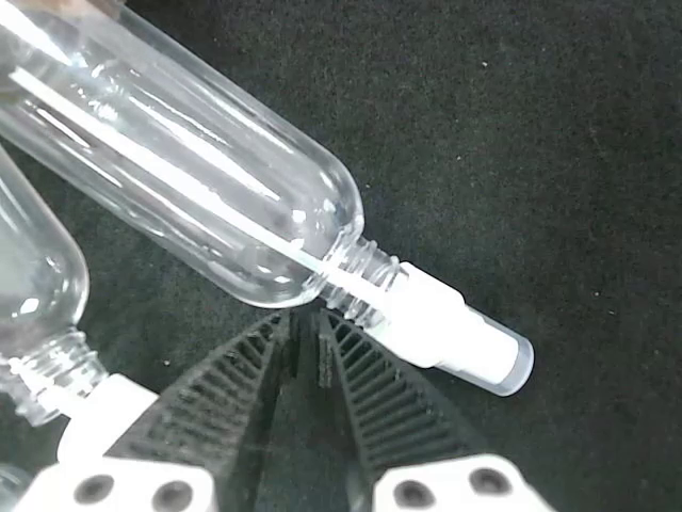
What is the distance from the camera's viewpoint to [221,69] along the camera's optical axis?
152 millimetres

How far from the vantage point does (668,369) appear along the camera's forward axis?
0.499 ft

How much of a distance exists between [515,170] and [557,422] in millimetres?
80

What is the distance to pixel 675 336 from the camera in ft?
0.493

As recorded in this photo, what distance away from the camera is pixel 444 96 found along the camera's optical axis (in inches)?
6.06

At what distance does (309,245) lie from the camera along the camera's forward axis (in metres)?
0.138

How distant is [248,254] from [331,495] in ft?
0.259

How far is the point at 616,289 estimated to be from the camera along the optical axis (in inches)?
6.01

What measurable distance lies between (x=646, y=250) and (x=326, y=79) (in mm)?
114

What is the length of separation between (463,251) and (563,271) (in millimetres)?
32

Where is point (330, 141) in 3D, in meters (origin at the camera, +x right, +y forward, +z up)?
(-0.001, 0.152, 0.034)

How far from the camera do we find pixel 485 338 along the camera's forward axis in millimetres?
141

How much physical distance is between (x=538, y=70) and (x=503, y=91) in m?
0.013

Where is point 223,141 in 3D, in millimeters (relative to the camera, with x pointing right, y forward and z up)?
(-31, 135, 30)

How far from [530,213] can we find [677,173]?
48 millimetres

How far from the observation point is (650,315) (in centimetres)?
15.3

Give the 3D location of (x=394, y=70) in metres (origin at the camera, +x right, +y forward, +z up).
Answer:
(0.019, 0.154, 0.057)

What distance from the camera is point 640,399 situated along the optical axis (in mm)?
151
